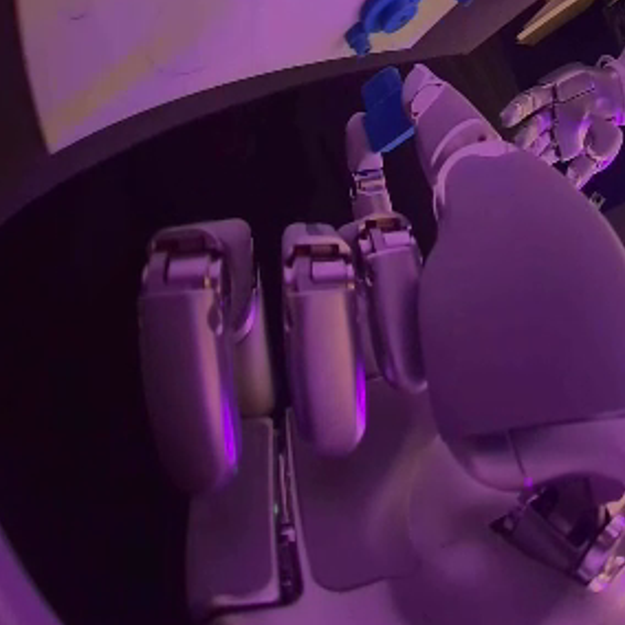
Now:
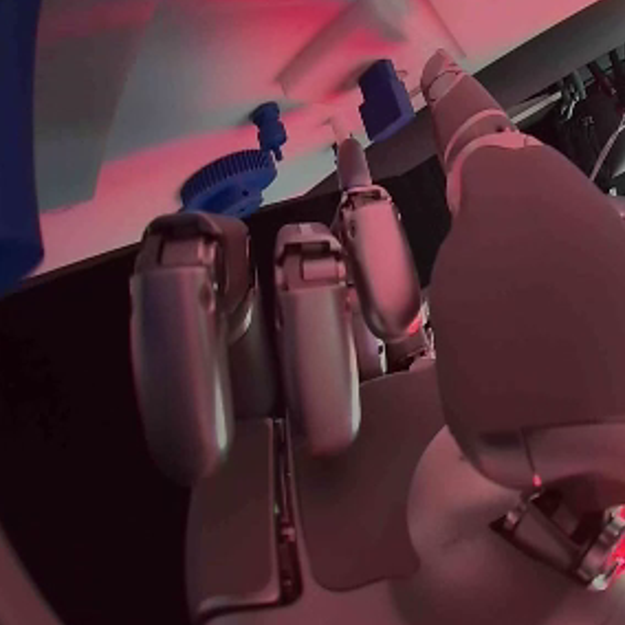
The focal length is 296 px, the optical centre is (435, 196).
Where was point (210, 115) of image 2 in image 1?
out of view
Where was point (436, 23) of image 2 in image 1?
out of view
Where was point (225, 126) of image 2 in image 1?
out of view
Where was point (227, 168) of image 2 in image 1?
out of view
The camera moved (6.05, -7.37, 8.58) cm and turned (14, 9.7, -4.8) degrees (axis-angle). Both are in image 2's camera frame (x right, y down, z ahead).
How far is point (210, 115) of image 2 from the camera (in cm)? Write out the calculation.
Same point in image 1: out of view, so can't triangulate
Depth ≈ 9.9 cm
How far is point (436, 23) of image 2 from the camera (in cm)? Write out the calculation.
Same point in image 1: out of view, so can't triangulate
Depth ≈ 13.6 cm
